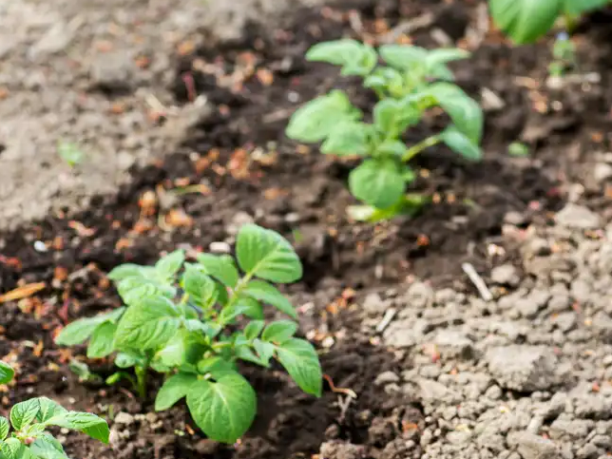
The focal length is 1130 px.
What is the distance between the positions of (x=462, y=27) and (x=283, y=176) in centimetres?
101

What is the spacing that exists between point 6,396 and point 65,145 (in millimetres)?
984

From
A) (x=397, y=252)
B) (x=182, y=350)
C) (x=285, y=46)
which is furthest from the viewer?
(x=285, y=46)

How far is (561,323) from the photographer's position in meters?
3.15

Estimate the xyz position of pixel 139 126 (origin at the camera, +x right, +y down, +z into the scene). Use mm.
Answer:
(-549, -338, 3753)

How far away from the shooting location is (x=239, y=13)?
4.10 meters

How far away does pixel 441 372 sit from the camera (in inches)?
119

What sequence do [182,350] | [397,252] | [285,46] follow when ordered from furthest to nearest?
[285,46] > [397,252] > [182,350]

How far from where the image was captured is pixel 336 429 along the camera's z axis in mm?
2944

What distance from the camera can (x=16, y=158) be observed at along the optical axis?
3574mm

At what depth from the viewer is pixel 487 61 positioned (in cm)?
407

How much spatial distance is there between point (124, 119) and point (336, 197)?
76cm

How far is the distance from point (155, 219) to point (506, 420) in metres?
1.28

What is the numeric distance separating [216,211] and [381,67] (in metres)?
0.69

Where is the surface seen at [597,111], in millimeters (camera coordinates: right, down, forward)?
(1005, -407, 3884)

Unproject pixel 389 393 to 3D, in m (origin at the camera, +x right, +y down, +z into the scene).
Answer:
(0.22, 0.44, 3.00)

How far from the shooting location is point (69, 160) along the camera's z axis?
3.58m

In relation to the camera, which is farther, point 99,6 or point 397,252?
point 99,6

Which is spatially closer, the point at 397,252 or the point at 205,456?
the point at 205,456

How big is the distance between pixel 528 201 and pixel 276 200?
804 mm

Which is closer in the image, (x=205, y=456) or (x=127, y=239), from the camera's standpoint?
(x=205, y=456)

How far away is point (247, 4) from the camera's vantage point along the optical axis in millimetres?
4147

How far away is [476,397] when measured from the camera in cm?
296
